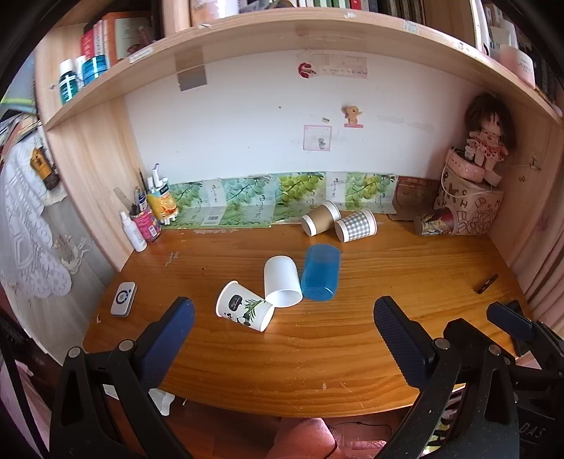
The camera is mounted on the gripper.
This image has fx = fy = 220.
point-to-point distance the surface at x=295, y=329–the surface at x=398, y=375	20.2 centimetres
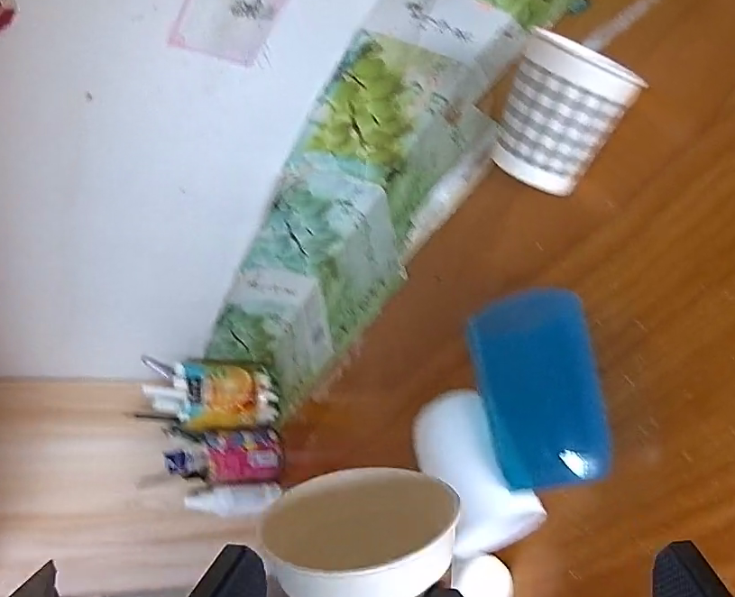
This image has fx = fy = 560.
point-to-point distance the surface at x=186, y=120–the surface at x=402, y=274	23.1 centimetres
